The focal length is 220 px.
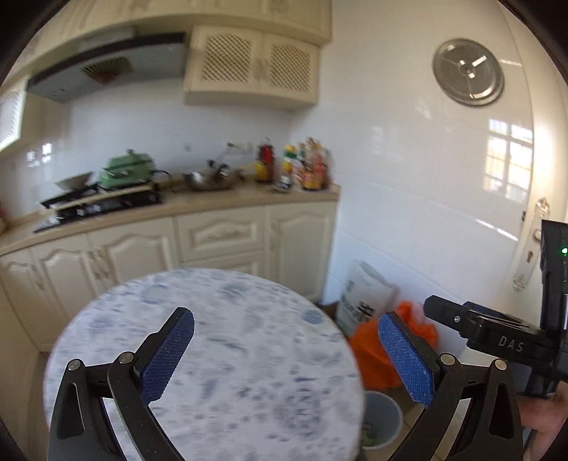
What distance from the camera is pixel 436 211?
2.268 feet

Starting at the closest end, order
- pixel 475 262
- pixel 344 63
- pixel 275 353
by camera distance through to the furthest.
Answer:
1. pixel 275 353
2. pixel 475 262
3. pixel 344 63

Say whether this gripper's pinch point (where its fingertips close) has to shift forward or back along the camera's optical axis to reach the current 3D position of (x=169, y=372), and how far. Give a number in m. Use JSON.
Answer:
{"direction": "back", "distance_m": 0.054}

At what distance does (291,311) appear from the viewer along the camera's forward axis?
0.414m

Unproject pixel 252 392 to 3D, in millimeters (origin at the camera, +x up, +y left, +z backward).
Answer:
(-198, 44, -256)

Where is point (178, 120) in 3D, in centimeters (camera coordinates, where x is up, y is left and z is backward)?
(78.9, 65.9, -108.9)

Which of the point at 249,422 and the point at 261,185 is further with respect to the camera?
the point at 261,185

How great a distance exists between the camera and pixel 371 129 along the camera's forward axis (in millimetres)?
865

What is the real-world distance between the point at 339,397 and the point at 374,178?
93.0cm

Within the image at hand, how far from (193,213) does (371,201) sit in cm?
80.3

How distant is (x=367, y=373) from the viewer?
725mm

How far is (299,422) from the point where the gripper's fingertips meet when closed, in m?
0.206

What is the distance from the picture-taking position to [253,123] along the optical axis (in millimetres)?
1320

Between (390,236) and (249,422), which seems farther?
(390,236)

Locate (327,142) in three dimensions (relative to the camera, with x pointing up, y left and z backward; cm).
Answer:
(60.5, -24.3, -115.4)

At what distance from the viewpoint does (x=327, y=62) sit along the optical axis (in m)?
0.948

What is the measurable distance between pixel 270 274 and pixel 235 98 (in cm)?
106.2

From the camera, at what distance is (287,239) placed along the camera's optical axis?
1149 millimetres

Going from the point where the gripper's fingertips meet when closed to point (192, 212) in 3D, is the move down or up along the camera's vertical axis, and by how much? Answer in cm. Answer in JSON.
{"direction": "up", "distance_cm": 18.4}

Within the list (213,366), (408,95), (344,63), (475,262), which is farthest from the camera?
(344,63)

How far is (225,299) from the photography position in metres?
0.436

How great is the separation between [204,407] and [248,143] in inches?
58.09

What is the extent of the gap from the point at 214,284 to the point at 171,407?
0.987ft

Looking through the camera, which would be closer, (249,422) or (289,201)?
(249,422)

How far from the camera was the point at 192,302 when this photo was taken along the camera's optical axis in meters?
0.418

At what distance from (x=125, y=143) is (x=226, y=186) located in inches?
29.86

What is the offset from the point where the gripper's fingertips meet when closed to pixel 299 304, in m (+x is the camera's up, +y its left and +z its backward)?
(-0.078, -0.028, -0.303)
